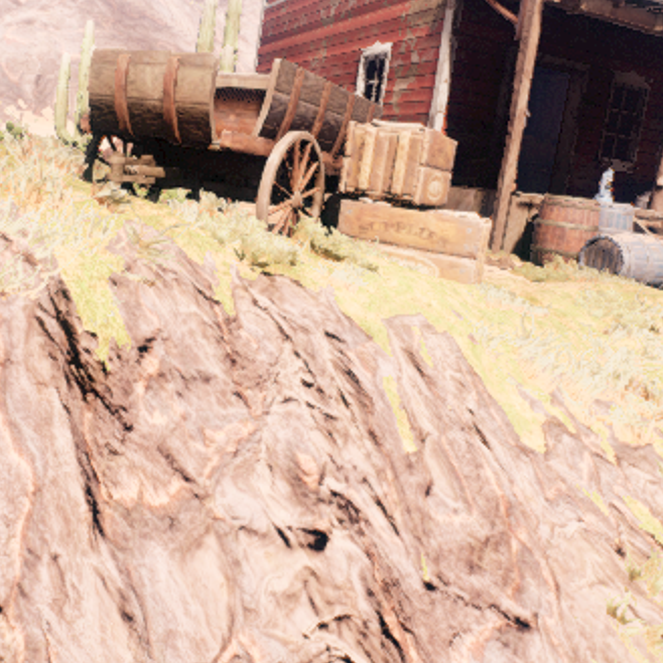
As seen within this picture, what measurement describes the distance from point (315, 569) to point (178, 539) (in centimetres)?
47

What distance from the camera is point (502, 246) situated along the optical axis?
29.6 ft

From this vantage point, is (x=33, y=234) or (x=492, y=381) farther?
(x=492, y=381)

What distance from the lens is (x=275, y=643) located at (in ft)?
6.64

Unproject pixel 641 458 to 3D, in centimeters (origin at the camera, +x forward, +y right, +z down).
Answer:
(376, 157, 62)

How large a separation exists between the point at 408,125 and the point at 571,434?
8.56 feet

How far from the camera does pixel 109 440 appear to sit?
77.1 inches

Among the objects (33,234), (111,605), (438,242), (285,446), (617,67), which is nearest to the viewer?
(111,605)

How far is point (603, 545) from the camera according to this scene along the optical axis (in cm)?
320

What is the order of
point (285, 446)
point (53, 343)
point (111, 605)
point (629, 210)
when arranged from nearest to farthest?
point (111, 605) → point (53, 343) → point (285, 446) → point (629, 210)

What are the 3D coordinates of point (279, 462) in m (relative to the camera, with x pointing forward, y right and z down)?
(2.41, -0.20, 0.46)

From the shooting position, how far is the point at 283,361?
8.99ft

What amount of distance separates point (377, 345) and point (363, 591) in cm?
124

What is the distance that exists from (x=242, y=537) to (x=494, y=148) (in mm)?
9778

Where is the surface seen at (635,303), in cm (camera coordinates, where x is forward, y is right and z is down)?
(555, 237, -27)

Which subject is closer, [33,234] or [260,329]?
[33,234]

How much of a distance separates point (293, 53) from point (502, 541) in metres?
13.8

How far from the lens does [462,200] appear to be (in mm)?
9666

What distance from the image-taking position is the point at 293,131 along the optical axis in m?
4.96

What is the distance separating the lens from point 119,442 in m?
1.99

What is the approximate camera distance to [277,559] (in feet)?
7.19

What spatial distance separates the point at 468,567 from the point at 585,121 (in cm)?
1080

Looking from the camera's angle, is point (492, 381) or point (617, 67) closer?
point (492, 381)
